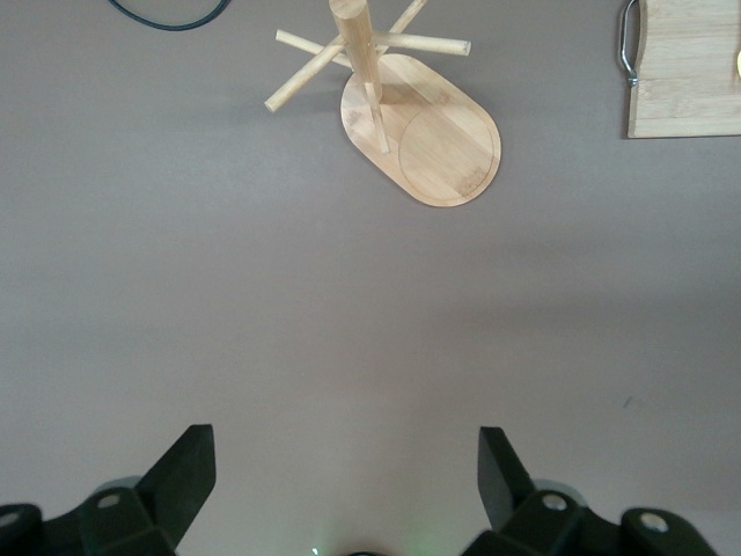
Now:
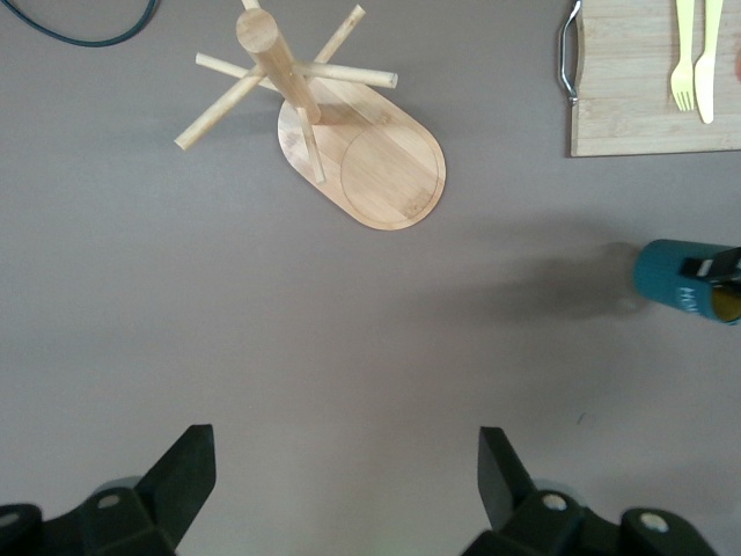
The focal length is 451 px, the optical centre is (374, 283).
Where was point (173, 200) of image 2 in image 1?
[240, 174]
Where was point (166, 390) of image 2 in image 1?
[225, 354]
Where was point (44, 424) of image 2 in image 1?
[116, 380]
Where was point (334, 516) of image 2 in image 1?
[377, 484]
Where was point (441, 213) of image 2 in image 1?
[495, 192]
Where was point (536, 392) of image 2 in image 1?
[583, 373]
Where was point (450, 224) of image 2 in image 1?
[503, 202]
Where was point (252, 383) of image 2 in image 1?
[306, 351]
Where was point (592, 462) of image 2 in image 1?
[637, 447]
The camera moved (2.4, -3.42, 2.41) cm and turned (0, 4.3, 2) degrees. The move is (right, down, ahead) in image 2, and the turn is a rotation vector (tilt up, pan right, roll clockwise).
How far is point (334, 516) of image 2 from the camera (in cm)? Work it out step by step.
Match in image 1: (377, 484)
Lens distortion: small
Without the rotation = (377, 484) rotated by (0, -4.3, -2) degrees = (350, 485)
Disparity in y = 485 - 516 = -31 px
Pixels from centre = 485 - 283 = 202 px
Depth = (focal length · move down - pixels from centre · move ahead) / disparity = (451 · (-3.42) - 202 · 2.41) / (-31) = (-1542.42 - 486.82) / (-31) = -2029.24 / (-31) = 65.5 cm
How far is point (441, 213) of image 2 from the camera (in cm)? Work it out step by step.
Match in image 1: (495, 192)
Lens distortion: small
Without the rotation = (495, 192) rotated by (0, -4.3, -2) degrees = (456, 190)
Disparity in y = 190 - 213 = -23 px
Pixels from centre = 190 - 283 = -93 px
Depth = (focal length · move down - pixels from centre · move ahead) / disparity = (451 · (-3.42) - (-93) · 2.41) / (-23) = (-1542.42 - (-224.13)) / (-23) = -1318.29 / (-23) = 57.3 cm
